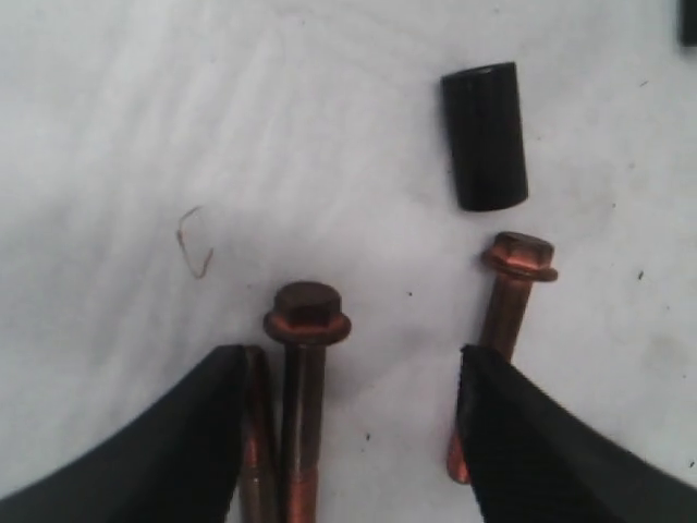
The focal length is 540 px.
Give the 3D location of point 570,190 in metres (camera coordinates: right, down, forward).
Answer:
(0.068, -0.015, 0.165)

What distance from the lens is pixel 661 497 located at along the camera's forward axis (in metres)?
0.06

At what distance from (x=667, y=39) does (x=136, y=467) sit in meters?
0.18

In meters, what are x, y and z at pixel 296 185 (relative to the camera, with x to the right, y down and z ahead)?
(-0.013, -0.013, 0.135)

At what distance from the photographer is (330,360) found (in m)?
0.15

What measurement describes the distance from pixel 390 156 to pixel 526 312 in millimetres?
68

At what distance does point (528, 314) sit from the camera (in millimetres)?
169

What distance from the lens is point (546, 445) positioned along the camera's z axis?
7.8 centimetres

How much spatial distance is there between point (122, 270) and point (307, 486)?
0.07m

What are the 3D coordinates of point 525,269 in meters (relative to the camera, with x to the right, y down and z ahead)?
(0.048, 0.008, 0.146)

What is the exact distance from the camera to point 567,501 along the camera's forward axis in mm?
67

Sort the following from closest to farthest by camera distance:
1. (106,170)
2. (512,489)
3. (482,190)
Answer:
(512,489) → (106,170) → (482,190)

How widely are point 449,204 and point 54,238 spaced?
0.10m

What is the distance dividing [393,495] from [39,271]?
0.12m

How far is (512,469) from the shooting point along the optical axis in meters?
0.09

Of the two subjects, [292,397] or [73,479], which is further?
[292,397]

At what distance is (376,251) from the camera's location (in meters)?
0.15

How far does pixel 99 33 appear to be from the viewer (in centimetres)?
11.4

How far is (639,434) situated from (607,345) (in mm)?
42

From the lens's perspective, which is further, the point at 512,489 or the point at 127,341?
the point at 127,341

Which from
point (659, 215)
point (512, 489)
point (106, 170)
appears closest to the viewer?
point (512, 489)

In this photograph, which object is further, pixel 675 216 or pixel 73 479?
pixel 675 216

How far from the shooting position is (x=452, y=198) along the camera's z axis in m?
0.15
